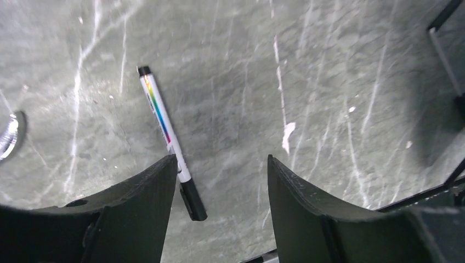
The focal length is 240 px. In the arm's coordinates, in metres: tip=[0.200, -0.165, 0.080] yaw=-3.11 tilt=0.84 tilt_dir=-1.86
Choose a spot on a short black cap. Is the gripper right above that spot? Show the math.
Short black cap: at (144, 69)
Spot straight below the gripper: (200, 145)
Error right in the image ≈ -0.046 m
Error up in the image ≈ 0.062 m
Image right, in the arm's axes = (cos(yaw), sin(yaw)) = (cos(-3.11), sin(-3.11)) = (-1.000, -0.032)
Image up, in the arm's axes = (-sin(yaw), cos(yaw)) = (0.032, -1.000)
Move = error right × image right + error up × image up = -0.046 × (-1.000, -0.032) + 0.062 × (0.032, -1.000) = (0.048, -0.061) m
Goal = tip + move = (0.200, -0.165) + (0.048, -0.061) = (0.248, -0.226) m
Length of the move = √(0.048² + (-0.061)²) = 0.078 m
Lined up (within 0.02 m)? 0.078 ≥ 0.02, so no
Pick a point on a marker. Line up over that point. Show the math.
Marker: at (196, 208)
Spot straight below the gripper: (200, 145)
Error right in the image ≈ -0.005 m
Error up in the image ≈ -0.058 m
Image right, in the arm's axes = (cos(yaw), sin(yaw)) = (cos(-3.11), sin(-3.11)) = (-1.000, -0.032)
Image up, in the arm's axes = (-sin(yaw), cos(yaw)) = (0.032, -1.000)
Move = error right × image right + error up × image up = -0.005 × (-1.000, -0.032) + (-0.058) × (0.032, -1.000) = (0.003, 0.058) m
Goal = tip + move = (0.200, -0.165) + (0.003, 0.058) = (0.203, -0.107) m
Length of the move = √(0.003² + 0.058²) = 0.058 m
Already lined up (within 0.02 m)? 0.058 ≥ 0.02, so no
